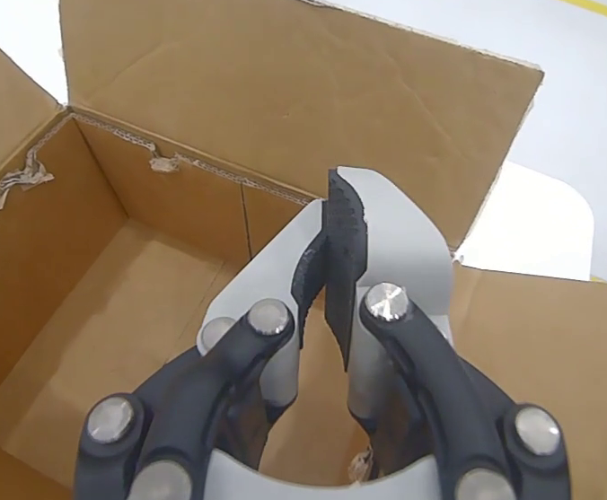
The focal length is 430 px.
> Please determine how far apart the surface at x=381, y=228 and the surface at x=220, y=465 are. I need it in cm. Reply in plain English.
Straight line: 6 centimeters.
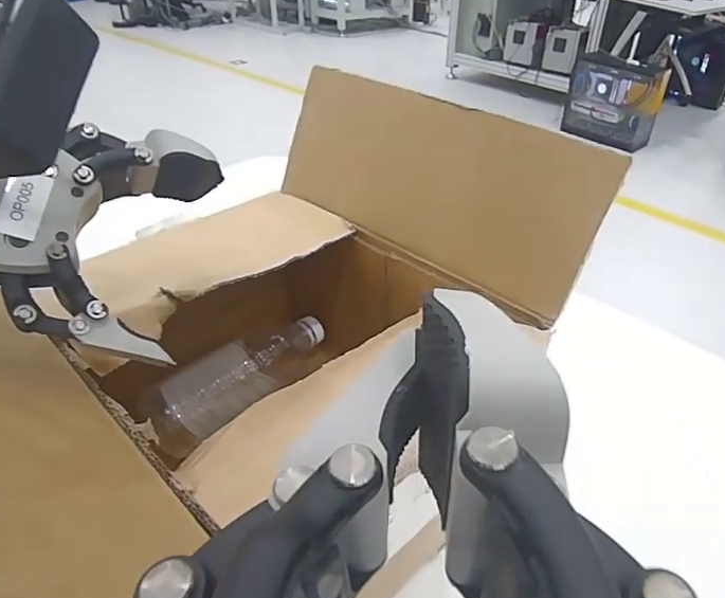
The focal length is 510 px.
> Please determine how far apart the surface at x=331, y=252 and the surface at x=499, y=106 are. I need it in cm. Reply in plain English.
Straight line: 309 centimeters.
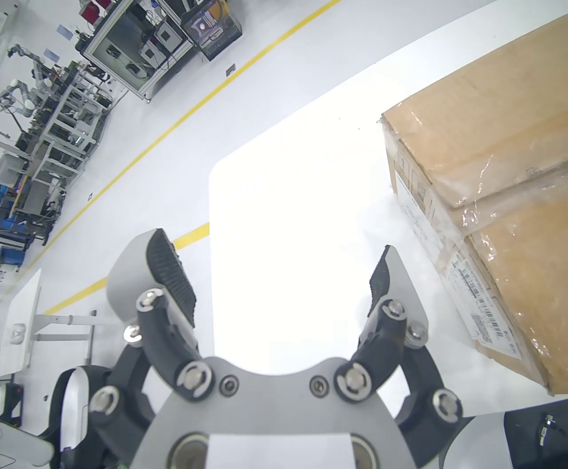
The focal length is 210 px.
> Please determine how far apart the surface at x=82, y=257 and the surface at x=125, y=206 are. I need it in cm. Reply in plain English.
Straight line: 96 centimeters.
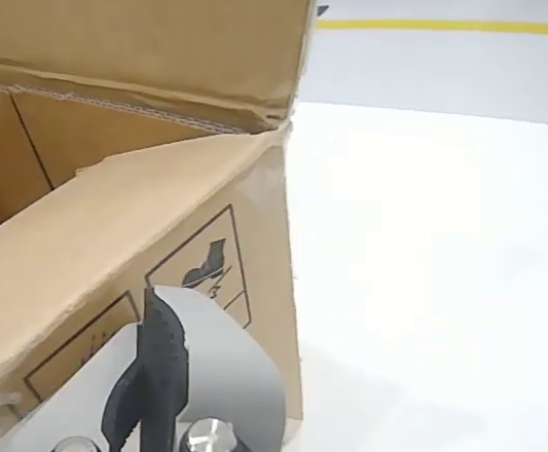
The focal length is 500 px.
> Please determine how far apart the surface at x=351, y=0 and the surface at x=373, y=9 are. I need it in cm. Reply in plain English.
Straight line: 18 centimeters.
